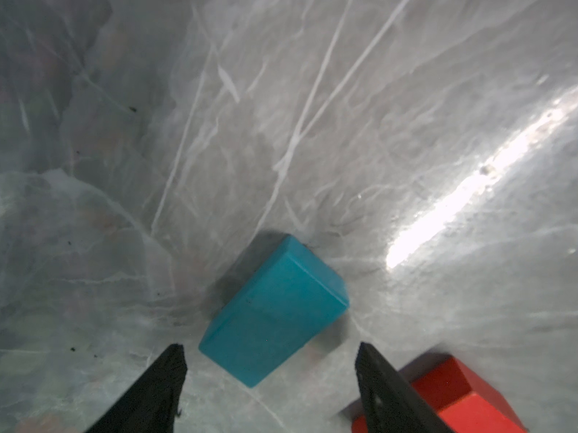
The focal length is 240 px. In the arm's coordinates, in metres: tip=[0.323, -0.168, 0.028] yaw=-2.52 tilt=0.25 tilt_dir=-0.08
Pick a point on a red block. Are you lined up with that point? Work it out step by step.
Red block: at (465, 399)
Going straight down, the gripper lands at: (278, 350)
Gap right in the picture ≈ 0.069 m
Gap up in the picture ≈ -0.010 m
Picture right, in the arm's axes = (cos(yaw), sin(yaw)) = (cos(-2.52), sin(-2.52)) = (-0.813, -0.582)
Picture up, in the arm's axes = (-sin(yaw), cos(yaw)) = (0.582, -0.813)
Move = gap right × picture right + gap up × picture up = 0.069 × (-0.813, -0.582) + (-0.010) × (0.582, -0.813) = (-0.062, -0.032) m
Target = tip + move = (0.323, -0.168) + (-0.062, -0.032) = (0.261, -0.200) m
Distance to move = √((-0.062)² + (-0.032)²) = 0.070 m
Lined up (within 0.02 m)? 0.070 ≥ 0.02, so no
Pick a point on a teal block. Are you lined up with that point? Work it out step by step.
Teal block: at (272, 312)
Going straight down, the gripper lands at: (278, 350)
Gap right in the picture ≈ -0.002 m
Gap up in the picture ≈ 0.018 m
Picture right, in the arm's axes = (cos(yaw), sin(yaw)) = (cos(-2.52), sin(-2.52)) = (-0.813, -0.582)
Picture up, in the arm's axes = (-sin(yaw), cos(yaw)) = (0.582, -0.813)
Move = gap right × picture right + gap up × picture up = -0.002 × (-0.813, -0.582) + 0.018 × (0.582, -0.813) = (0.012, -0.013) m
Target = tip + move = (0.323, -0.168) + (0.012, -0.013) = (0.335, -0.181) m
Distance to move = √(0.012² + (-0.013)²) = 0.018 m
Lined up (within 0.02 m)? 0.018 < 0.02, so yes
